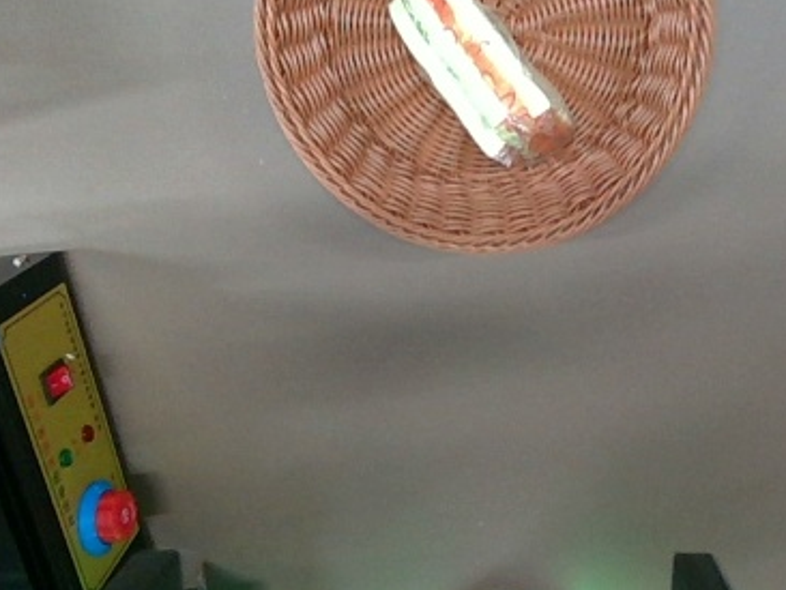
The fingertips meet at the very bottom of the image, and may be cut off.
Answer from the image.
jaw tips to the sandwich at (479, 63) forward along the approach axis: 365 millimetres
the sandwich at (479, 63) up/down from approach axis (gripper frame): up: 136 millimetres
